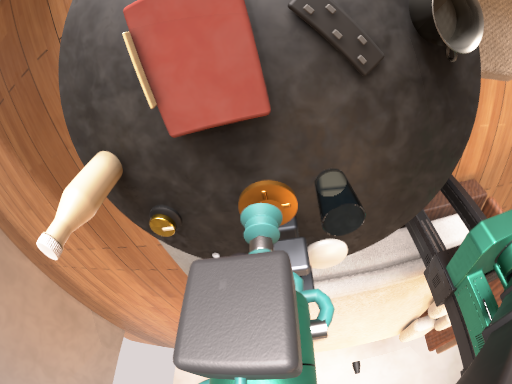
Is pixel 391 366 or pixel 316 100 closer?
pixel 316 100

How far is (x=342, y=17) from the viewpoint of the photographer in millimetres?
222

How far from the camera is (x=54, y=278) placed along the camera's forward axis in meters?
2.946

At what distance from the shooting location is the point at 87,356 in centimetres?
317.1

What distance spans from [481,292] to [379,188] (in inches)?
21.74

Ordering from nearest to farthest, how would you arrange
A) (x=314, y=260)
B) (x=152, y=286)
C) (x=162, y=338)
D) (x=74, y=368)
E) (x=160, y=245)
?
(x=314, y=260)
(x=160, y=245)
(x=152, y=286)
(x=74, y=368)
(x=162, y=338)

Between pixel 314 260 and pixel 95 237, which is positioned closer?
pixel 314 260

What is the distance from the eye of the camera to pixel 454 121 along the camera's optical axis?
1.005ft

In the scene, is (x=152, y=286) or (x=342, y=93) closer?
(x=342, y=93)

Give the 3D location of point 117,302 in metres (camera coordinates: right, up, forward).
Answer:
(-2.377, -1.897, 3.098)

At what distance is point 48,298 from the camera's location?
2.824m

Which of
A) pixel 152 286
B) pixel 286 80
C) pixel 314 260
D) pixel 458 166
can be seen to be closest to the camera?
pixel 286 80

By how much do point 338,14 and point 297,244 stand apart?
0.378m

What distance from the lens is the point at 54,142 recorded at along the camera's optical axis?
1.208m

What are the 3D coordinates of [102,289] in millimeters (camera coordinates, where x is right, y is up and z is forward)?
(-2419, -1537, 2803)

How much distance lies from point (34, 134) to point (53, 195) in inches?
25.64

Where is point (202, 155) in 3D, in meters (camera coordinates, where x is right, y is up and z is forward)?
(-0.091, 0.062, 0.379)

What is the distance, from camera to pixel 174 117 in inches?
12.12

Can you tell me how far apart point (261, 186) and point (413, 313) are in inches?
89.66

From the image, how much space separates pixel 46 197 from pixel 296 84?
8.122ft

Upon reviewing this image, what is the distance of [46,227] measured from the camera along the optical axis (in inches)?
74.37

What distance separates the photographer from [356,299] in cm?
121.1

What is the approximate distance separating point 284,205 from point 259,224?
0.222 m
